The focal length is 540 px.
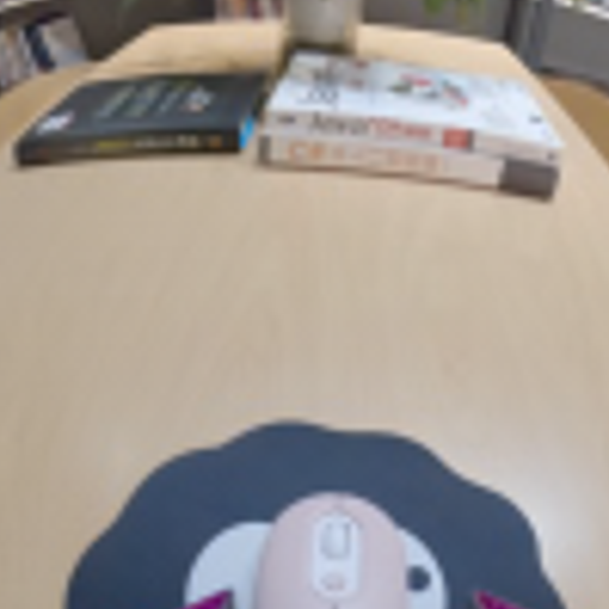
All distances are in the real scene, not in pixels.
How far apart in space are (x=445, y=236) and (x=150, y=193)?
244mm

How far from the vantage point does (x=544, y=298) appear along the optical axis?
1.150ft

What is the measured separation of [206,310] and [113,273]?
82 millimetres

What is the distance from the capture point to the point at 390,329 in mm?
322

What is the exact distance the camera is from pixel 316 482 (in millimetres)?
242

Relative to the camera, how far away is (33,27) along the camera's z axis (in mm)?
1754

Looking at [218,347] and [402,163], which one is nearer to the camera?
[218,347]

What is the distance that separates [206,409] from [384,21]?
1947 millimetres

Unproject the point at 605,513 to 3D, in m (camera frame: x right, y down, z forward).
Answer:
(0.154, 0.102, 0.228)

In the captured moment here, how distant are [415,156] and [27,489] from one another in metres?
0.389

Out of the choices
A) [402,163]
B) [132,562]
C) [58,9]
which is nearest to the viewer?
[132,562]

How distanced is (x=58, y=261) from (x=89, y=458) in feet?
0.591

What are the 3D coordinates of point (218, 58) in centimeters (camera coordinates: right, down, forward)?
(-13.4, -37.9, 75.3)

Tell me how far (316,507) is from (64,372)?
0.178 metres

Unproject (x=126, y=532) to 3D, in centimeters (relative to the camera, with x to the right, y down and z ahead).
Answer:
(-8.3, 10.0, 22.0)

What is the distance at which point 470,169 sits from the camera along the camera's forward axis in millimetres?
452

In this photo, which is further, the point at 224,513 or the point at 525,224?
the point at 525,224

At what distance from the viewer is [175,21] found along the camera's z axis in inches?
75.82

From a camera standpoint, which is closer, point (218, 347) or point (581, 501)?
point (581, 501)

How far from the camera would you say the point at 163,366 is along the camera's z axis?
29.7 cm

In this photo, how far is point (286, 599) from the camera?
17.0 cm

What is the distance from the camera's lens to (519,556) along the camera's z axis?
0.211m

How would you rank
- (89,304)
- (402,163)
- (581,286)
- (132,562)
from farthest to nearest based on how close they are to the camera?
1. (402,163)
2. (581,286)
3. (89,304)
4. (132,562)
